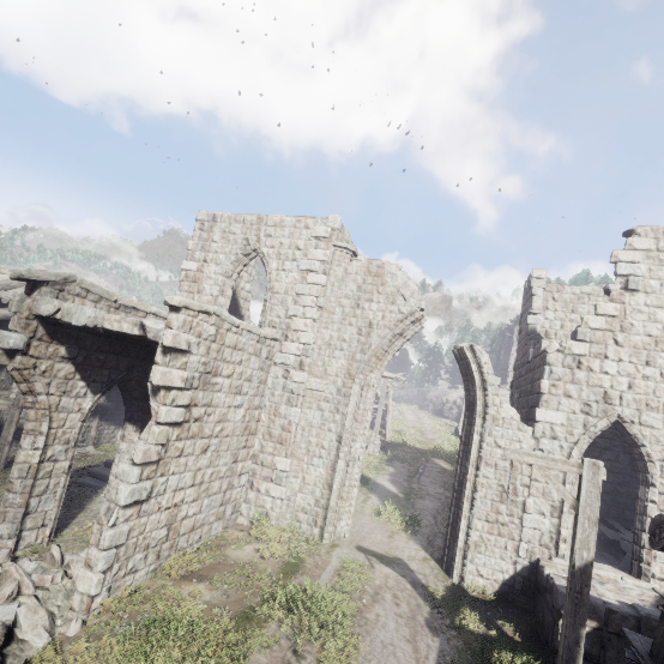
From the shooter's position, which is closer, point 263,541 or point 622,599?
point 622,599

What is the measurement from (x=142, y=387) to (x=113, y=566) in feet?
17.9

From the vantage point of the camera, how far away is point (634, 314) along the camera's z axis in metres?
10.6

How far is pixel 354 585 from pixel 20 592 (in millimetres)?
7037

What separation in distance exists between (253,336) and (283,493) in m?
5.05

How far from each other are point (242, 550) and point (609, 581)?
31.3ft

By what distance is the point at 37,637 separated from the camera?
21.5 feet

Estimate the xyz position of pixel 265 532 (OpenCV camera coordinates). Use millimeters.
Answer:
(-2040, 6197, 11632)

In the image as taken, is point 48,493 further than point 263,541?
No

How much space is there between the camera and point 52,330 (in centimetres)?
941

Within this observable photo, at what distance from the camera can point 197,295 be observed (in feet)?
48.5

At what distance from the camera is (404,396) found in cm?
7587

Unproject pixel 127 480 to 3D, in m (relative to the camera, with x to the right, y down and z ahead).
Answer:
(-4.27, 3.11, 8.05)

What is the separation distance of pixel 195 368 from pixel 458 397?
151ft

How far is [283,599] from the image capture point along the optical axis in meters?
8.20

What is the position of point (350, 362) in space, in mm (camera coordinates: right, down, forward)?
(630, 1048, 12783)

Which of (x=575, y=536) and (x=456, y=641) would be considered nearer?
(x=575, y=536)

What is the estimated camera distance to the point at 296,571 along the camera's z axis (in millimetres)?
9909

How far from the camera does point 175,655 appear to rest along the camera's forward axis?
6663mm

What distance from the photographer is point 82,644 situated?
6.66 metres

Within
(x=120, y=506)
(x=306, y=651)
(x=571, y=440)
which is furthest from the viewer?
(x=571, y=440)

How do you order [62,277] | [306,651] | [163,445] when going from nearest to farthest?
[306,651] < [163,445] < [62,277]

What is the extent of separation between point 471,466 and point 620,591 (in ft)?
13.7
